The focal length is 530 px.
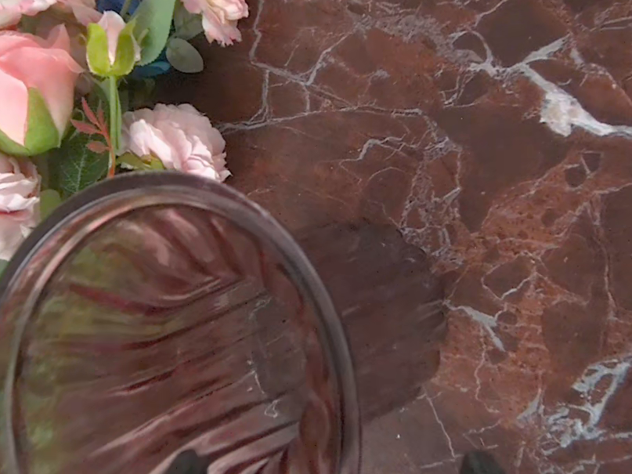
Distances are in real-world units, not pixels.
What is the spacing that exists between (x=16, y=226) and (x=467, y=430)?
0.854 ft

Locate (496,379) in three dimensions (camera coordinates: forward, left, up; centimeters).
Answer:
(30.0, -9.9, -7.2)

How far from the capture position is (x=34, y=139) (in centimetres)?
26.8

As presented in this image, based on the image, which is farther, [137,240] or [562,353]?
[562,353]

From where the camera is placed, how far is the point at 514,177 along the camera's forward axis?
0.299 m

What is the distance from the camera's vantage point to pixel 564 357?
0.952 ft

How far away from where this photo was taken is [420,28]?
317 millimetres

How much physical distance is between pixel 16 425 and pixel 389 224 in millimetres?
223

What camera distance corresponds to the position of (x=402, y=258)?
31.7 centimetres

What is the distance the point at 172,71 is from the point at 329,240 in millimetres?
161

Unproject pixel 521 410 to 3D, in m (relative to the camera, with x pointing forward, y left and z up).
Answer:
(0.296, -0.111, -0.086)

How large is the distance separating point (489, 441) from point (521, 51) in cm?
20.7

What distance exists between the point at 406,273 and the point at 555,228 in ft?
0.284

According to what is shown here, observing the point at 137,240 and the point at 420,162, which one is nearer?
the point at 137,240

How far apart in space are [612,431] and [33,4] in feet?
1.193

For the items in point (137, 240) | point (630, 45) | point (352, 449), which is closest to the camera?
point (352, 449)

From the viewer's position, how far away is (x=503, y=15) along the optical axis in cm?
30.3

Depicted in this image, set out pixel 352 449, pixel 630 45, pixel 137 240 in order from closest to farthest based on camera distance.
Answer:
pixel 352 449 → pixel 137 240 → pixel 630 45

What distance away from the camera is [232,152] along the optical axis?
13.87 inches

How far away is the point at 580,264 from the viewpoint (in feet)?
0.946

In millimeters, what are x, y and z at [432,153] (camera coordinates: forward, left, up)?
(313, -70, 48)

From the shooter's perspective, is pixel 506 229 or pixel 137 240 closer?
pixel 137 240

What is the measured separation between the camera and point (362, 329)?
323mm
